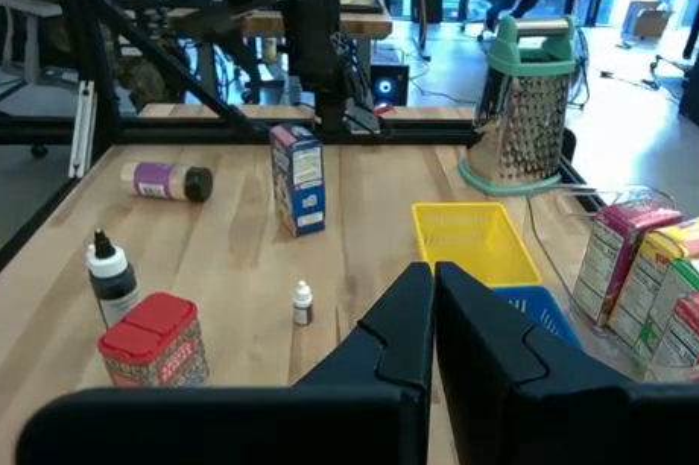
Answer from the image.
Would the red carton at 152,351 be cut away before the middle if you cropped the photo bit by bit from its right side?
no

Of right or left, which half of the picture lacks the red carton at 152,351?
right

